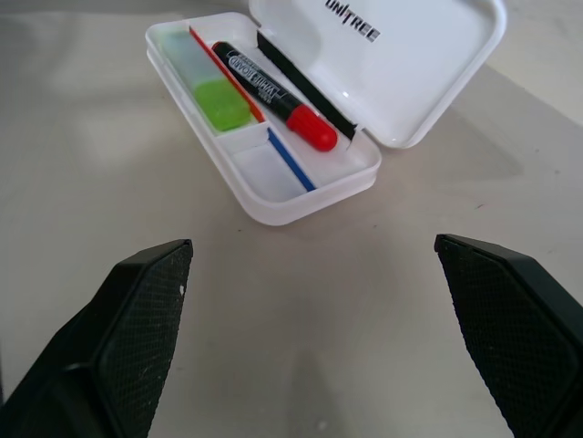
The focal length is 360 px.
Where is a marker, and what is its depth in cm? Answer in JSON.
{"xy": [298, 116], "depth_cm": 21.8}
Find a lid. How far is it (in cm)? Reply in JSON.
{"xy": [392, 61], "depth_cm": 20.1}
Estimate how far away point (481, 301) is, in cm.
8.0
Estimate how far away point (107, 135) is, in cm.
21.5
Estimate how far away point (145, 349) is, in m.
0.069
